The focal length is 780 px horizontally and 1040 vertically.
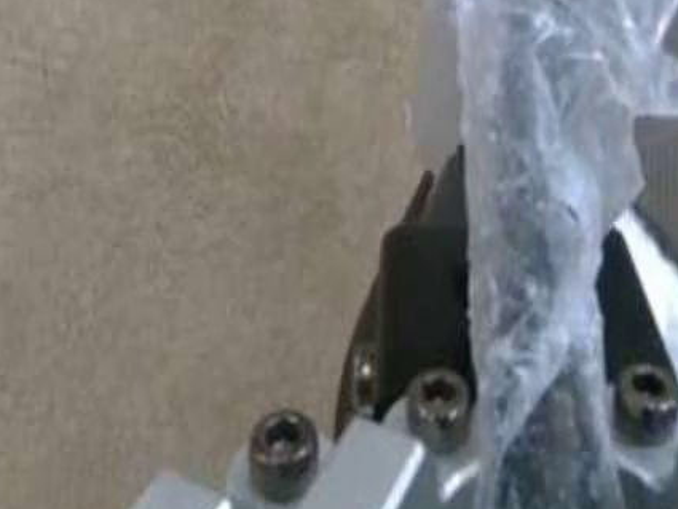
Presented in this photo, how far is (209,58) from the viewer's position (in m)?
0.45

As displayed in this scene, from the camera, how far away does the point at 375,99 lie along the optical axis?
0.46 metres

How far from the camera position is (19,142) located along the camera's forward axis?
0.42m

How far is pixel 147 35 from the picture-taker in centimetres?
44.6

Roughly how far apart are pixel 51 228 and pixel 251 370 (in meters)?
0.11

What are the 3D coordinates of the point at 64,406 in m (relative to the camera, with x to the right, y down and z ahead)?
(-0.126, 0.053, 0.380)

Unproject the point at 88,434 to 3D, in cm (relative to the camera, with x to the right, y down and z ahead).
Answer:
(-11.4, 6.2, 37.7)

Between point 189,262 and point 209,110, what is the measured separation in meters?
0.07

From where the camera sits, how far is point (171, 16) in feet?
1.49

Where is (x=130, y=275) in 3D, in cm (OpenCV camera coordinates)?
(-10.3, 0.8, 40.3)

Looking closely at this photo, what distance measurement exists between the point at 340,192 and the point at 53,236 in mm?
147

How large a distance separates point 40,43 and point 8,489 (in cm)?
17.8

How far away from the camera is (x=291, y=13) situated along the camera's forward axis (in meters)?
0.47

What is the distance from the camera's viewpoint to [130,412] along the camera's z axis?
0.38 m

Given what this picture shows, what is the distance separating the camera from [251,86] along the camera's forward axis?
1.466 ft

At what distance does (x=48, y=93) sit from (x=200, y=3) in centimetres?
9.1

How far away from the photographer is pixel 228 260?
0.41 metres
